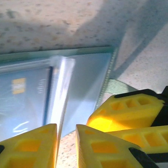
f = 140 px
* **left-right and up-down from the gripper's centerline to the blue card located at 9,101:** 36 millimetres left and 18 millimetres up
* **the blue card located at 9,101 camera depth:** 92 millimetres
